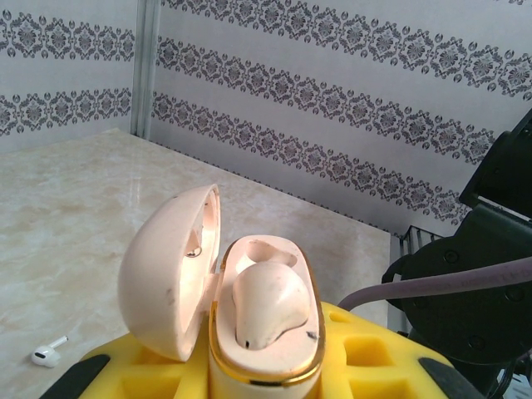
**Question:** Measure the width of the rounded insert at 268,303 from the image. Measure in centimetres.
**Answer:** Best guess: 1.4 centimetres.

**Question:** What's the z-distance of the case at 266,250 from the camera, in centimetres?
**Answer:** About 9.3 centimetres.

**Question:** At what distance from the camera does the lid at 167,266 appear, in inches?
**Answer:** 2.3 inches, roughly.

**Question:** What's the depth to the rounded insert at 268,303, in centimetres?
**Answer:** It's 5.9 centimetres away.

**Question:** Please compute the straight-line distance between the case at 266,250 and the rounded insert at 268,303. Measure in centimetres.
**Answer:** Around 3.5 centimetres, point to point.

